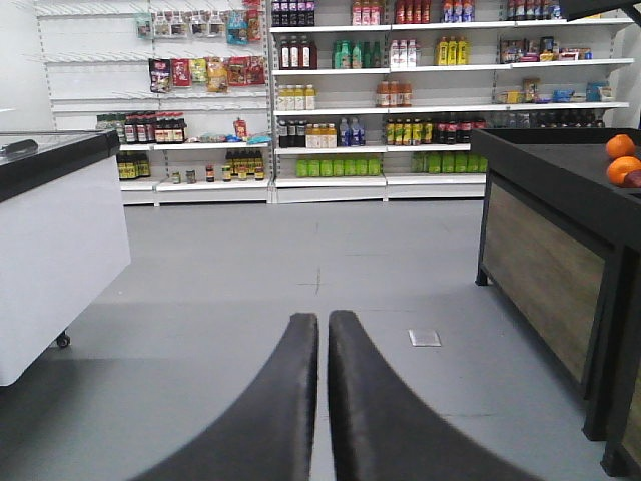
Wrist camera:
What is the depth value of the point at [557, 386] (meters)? Its depth is about 1.66 meters.
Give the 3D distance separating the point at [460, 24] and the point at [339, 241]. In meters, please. Roughly 1.92 meters.
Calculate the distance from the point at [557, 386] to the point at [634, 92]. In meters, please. Straight line: 3.19 meters.
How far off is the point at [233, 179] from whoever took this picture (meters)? Its depth is about 4.05 meters.
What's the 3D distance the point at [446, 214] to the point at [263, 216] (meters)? ~1.32 meters
